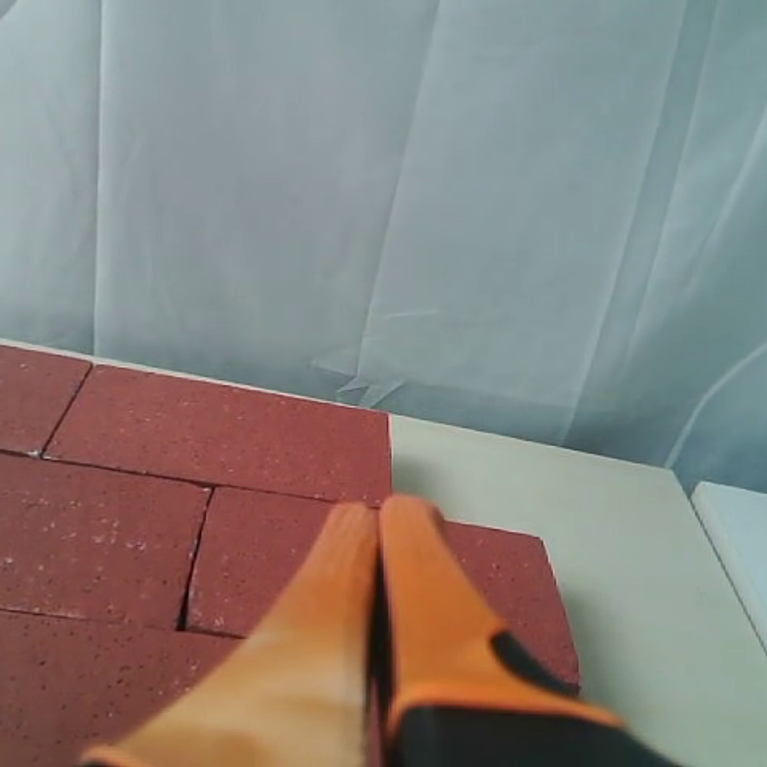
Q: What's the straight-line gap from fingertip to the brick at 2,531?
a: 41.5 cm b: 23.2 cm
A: a: 41.5 cm
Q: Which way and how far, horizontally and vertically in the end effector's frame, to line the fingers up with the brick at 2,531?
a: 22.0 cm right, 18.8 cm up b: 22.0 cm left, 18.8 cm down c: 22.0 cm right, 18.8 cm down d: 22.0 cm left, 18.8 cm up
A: b: 22.0 cm left, 18.8 cm down
